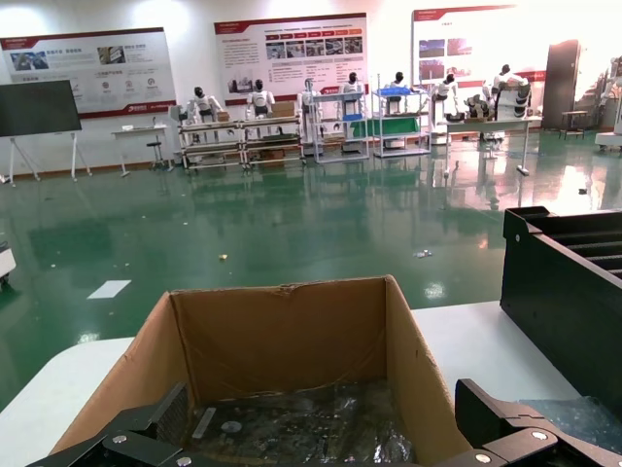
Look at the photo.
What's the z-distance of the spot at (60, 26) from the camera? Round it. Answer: ~581 cm
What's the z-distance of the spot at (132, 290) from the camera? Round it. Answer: ~244 cm
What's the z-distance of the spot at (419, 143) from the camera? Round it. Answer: ~635 cm
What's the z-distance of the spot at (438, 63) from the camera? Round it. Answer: ~641 cm
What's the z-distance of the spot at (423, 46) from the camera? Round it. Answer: ~633 cm
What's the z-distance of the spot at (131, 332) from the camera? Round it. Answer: ~197 cm
